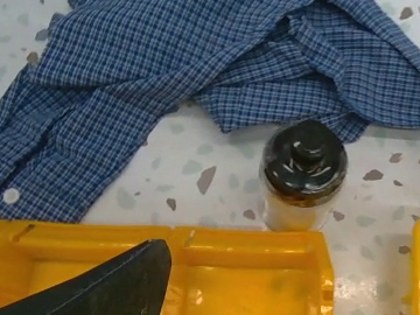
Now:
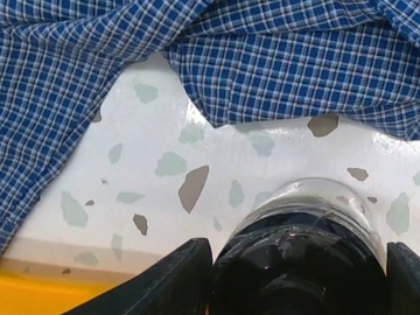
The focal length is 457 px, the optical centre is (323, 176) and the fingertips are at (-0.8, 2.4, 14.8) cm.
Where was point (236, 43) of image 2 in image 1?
[238, 89]
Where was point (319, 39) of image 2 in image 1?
[281, 84]
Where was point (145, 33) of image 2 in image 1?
[190, 84]
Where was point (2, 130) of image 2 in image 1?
[87, 148]
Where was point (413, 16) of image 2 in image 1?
[327, 66]
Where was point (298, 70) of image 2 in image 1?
[272, 98]
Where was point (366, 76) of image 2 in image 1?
[307, 99]
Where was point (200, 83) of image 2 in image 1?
[219, 107]
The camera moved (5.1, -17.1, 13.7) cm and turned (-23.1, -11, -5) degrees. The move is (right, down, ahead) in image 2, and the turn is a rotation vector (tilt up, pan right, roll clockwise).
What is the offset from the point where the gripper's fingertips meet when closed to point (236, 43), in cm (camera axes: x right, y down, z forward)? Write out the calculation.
Match in image 1: (238, 89)
Lens distortion: small
With the camera's turn undone = (238, 89) rotated by (23.1, 11, 5) degrees = (339, -132)
Parallax in y = -132 - 43 = -175 px
Pixels from centre = -132 - 176 = -308 px
Depth = (focal length * move down - pixels from centre * move ahead) / parallax = (457 * (-17.1) - (-308) * 13.7) / (-175) = (-7814.7 - (-4219.6)) / (-175) = -3595.1 / (-175) = 20.5 cm
Right of the camera = (x - centre x) * depth / focal length = (236 - 323) * 20.5 / 457 = -3.9 cm
Down from the camera = (y - centre y) * depth / focal length = (43 - 176) * 20.5 / 457 = -6.0 cm
Offset = (right, down, depth) - fingertips = (-3.9, -6.0, 20.5) - (-0.8, 2.4, 14.8) = (-3.1, -8.4, 5.7) cm
Between the fingers? no
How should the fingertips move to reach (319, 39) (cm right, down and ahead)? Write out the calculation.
Match in image 1: (281, 84)
Lens distortion: small
With the camera's turn undone = (281, 84) rotated by (23.1, 11, 5) degrees = (390, -139)
Parallax in y = -139 - 39 = -178 px
Pixels from centre = -139 - 176 = -315 px
Depth = (focal length * move down - pixels from centre * move ahead) / parallax = (457 * (-17.1) - (-315) * 13.7) / (-178) = (-7814.7 - (-4315.5)) / (-178) = -3499.2 / (-178) = 19.7 cm
Right of the camera = (x - centre x) * depth / focal length = (319 - 323) * 19.7 / 457 = -0.2 cm
Down from the camera = (y - centre y) * depth / focal length = (39 - 176) * 19.7 / 457 = -5.9 cm
Offset = (right, down, depth) - fingertips = (-0.2, -5.9, 19.7) - (-0.8, 2.4, 14.8) = (0.6, -8.3, 4.9) cm
Between the fingers? no
